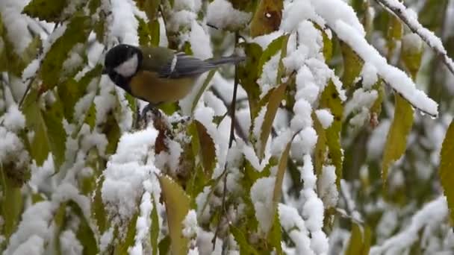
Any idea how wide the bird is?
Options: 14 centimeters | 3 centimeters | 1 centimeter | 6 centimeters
6 centimeters
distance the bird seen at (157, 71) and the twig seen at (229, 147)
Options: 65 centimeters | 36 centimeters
36 centimeters
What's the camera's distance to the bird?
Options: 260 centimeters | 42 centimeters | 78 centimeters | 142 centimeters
142 centimeters
